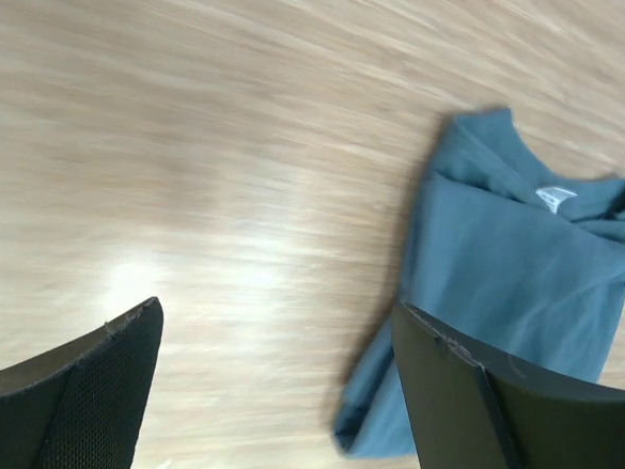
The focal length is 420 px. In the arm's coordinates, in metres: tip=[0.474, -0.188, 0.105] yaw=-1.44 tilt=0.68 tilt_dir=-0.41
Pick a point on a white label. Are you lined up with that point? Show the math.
White label: pixel (552, 196)
Going straight down, the gripper lands at: (216, 243)
Gap right in the image ≈ 0.251 m
Gap up in the image ≈ 0.013 m
Image right, in the arm's axes = (cos(yaw), sin(yaw)) = (cos(-1.44), sin(-1.44)) = (0.130, -0.991)
Image up, in the arm's axes = (-sin(yaw), cos(yaw)) = (0.991, 0.130)
Move = gap right × image right + gap up × image up = 0.251 × (0.130, -0.991) + 0.013 × (0.991, 0.130) = (0.046, -0.247) m
Target = tip + move = (0.474, -0.188) + (0.046, -0.247) = (0.520, -0.435) m
Length of the move = √(0.046² + (-0.247)²) = 0.251 m
Lined up (within 0.02 m)? 0.251 ≥ 0.02, so no
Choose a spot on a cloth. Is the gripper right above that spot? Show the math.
Cloth: pixel (517, 252)
Going straight down, the gripper lands at: (216, 243)
Gap right in the image ≈ 0.212 m
Gap up in the image ≈ -0.024 m
Image right, in the arm's axes = (cos(yaw), sin(yaw)) = (cos(-1.44), sin(-1.44)) = (0.130, -0.991)
Image up, in the arm's axes = (-sin(yaw), cos(yaw)) = (0.991, 0.130)
Move = gap right × image right + gap up × image up = 0.212 × (0.130, -0.991) + (-0.024) × (0.991, 0.130) = (0.004, -0.213) m
Target = tip + move = (0.474, -0.188) + (0.004, -0.213) = (0.478, -0.401) m
Length of the move = √(0.004² + (-0.213)²) = 0.213 m
Lined up (within 0.02 m)? 0.213 ≥ 0.02, so no
